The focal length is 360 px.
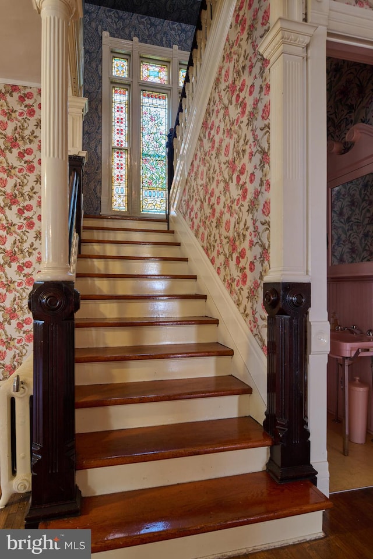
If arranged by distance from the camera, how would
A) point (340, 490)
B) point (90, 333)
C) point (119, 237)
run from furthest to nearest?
point (119, 237) > point (90, 333) > point (340, 490)

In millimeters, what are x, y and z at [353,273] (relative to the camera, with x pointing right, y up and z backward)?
(1294, 47, -2754)

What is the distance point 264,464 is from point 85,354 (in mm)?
1108

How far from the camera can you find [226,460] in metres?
1.70

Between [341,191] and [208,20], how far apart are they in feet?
5.81

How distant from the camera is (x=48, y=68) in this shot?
1505mm

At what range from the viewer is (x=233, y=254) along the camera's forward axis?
2344 millimetres

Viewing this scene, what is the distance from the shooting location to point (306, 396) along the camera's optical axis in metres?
1.71

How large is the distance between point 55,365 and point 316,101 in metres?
1.71

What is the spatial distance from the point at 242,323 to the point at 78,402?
1.03m

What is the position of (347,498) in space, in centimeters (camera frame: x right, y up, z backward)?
(82, -112, -181)

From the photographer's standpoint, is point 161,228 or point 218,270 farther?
point 161,228

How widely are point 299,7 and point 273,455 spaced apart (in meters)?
2.16

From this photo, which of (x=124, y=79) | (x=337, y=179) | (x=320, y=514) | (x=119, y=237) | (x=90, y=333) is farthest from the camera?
(x=124, y=79)

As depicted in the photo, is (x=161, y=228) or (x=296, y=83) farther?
(x=161, y=228)

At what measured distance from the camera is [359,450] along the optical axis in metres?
2.36

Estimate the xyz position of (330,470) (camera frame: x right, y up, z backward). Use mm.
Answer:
(848, -1123, -2090)

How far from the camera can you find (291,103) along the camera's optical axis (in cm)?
168

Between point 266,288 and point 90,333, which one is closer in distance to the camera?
point 266,288

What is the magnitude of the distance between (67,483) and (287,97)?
1.97 meters

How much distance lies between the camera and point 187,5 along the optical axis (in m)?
4.82

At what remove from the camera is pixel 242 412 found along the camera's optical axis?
2006 millimetres

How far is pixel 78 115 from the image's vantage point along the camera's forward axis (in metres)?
3.11
